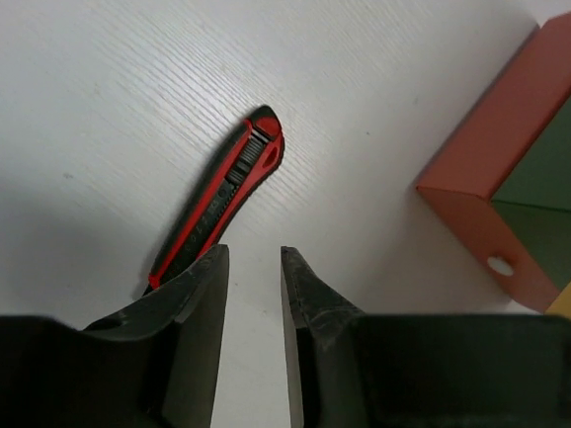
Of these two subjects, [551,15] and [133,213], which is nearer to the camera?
[133,213]

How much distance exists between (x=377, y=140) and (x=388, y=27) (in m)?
0.088

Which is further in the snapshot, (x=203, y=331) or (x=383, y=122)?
(x=383, y=122)

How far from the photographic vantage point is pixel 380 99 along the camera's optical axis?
0.310 meters

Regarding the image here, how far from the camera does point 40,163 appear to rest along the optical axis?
228 millimetres

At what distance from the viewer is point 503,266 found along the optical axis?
1.082 feet

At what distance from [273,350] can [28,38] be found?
270 mm

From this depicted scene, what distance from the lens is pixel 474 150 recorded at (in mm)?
302

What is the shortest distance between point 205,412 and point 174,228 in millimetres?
173

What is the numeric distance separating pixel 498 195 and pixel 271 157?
0.498 ft

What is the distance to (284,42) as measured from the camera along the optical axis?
274 millimetres

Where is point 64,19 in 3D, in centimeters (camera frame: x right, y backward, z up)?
(-13.1, -22.2, 11.6)

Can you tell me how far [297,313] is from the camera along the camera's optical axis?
0.084m

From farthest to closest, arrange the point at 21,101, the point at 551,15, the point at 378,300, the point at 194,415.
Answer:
the point at 551,15
the point at 378,300
the point at 21,101
the point at 194,415

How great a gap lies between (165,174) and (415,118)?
207 mm

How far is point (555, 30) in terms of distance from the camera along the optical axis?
329mm

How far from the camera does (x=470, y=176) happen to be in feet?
0.941

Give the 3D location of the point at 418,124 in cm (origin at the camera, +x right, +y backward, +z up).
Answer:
(11.1, -32.8, 7.5)

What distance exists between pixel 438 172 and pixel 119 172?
0.795 ft

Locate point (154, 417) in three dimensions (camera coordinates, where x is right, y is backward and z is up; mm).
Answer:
(-22, -65, -35)

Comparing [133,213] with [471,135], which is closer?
[133,213]

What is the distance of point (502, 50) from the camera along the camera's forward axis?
1.143ft

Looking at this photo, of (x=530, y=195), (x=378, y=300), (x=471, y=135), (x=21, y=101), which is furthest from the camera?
(x=378, y=300)
